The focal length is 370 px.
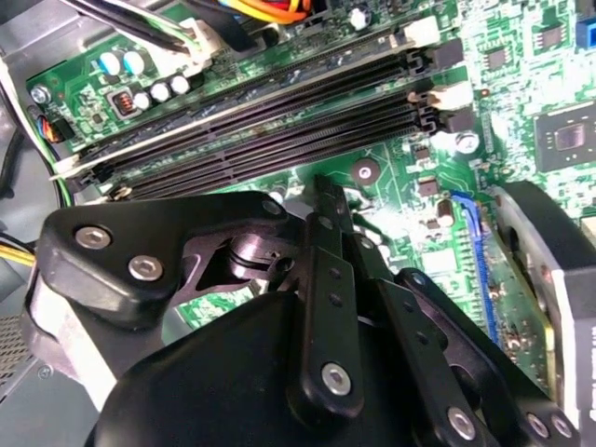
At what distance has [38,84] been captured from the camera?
152mm

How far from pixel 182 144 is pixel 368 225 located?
86mm

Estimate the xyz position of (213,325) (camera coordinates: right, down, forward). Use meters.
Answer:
(-0.016, 0.020, 0.072)

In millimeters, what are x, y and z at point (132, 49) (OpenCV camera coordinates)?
(-62, -65, 137)

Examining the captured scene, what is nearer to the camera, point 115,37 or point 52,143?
point 115,37

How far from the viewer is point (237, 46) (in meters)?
0.103

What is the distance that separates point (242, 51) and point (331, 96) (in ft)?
0.120

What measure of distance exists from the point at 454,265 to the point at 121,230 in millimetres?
142

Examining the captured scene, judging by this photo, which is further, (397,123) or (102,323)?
(397,123)

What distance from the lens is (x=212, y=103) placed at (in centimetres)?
12.8

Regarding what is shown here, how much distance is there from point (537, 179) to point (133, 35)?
5.72 inches

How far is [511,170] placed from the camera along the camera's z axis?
0.455ft

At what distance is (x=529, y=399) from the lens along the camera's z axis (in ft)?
0.279

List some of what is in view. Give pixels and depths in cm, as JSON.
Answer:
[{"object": "expansion card", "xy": [549, 270], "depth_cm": 8.5}]

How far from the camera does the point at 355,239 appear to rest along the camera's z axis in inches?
4.97

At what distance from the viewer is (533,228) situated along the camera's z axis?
96mm

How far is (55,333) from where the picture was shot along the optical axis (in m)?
0.075

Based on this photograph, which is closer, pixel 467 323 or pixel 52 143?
pixel 467 323
